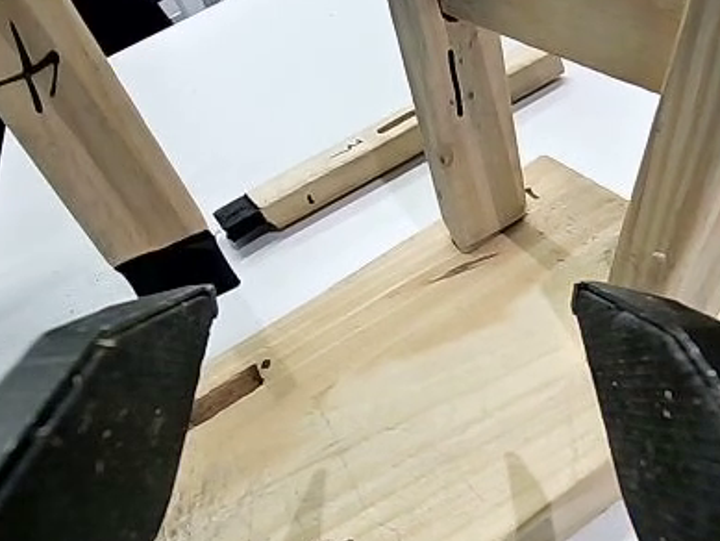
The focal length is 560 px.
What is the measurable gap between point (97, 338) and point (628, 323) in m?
0.072

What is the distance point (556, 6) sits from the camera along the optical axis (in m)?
0.142

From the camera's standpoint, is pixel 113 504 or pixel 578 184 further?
pixel 578 184

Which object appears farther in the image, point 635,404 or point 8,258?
point 8,258

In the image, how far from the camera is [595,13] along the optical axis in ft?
0.434

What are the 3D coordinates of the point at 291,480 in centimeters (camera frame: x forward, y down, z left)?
(20.1, 7.5, 2.4)

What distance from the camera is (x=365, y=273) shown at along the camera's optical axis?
264 millimetres

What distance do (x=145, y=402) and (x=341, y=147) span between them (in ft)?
0.993

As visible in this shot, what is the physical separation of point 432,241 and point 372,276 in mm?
32

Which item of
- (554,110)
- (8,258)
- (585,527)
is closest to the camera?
(585,527)

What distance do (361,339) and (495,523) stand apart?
92 mm

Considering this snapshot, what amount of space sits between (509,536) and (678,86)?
128 millimetres

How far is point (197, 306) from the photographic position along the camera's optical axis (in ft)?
0.320

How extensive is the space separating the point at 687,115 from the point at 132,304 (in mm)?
112

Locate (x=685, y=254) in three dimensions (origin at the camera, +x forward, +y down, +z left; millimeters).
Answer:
(131, -4, -77)

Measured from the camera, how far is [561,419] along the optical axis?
18.1 centimetres

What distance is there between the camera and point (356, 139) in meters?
0.364

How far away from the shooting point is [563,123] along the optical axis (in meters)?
0.329

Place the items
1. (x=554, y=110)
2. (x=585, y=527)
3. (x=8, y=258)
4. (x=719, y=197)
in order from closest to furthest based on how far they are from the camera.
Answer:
(x=719, y=197)
(x=585, y=527)
(x=554, y=110)
(x=8, y=258)

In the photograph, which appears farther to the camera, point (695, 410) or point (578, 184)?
point (578, 184)

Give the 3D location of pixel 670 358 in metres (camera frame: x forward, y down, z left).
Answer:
(0.068, 0.011, -0.038)

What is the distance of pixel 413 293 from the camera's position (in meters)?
0.244

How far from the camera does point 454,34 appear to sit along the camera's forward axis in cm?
19.3
